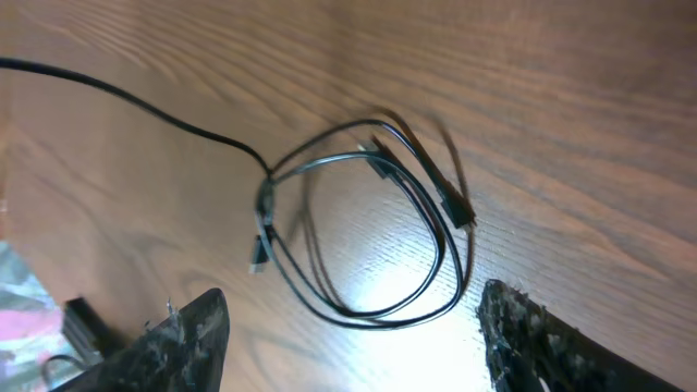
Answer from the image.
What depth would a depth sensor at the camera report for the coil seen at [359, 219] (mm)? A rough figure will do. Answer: 289 millimetres from the camera.
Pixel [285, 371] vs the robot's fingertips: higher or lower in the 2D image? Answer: Pixel [285, 371] is lower in the 2D image.
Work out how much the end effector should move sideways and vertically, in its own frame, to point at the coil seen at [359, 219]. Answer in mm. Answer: Shift 11 millimetres to the right and 67 millimetres down.
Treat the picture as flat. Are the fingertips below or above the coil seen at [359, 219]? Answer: The fingertips appear below the coil seen at [359, 219] in the picture.
